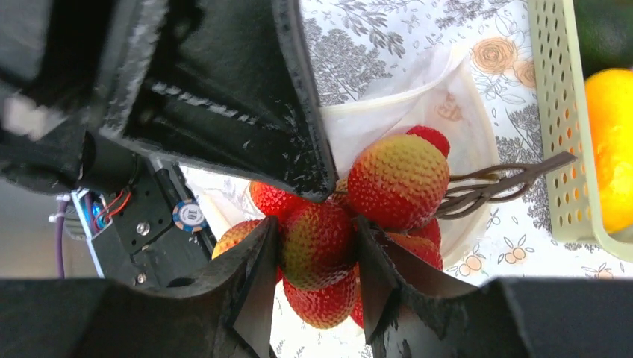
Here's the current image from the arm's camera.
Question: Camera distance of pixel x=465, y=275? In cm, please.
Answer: Approximately 27.5 cm.

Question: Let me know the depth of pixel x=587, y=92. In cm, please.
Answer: About 23.2 cm.

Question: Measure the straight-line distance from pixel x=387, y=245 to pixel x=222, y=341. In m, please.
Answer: Straight line: 0.058 m.

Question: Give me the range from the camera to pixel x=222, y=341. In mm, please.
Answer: Roughly 63 mm.

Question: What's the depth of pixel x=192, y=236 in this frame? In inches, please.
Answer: I'd estimate 13.8 in.

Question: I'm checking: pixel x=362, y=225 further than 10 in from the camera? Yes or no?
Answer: No

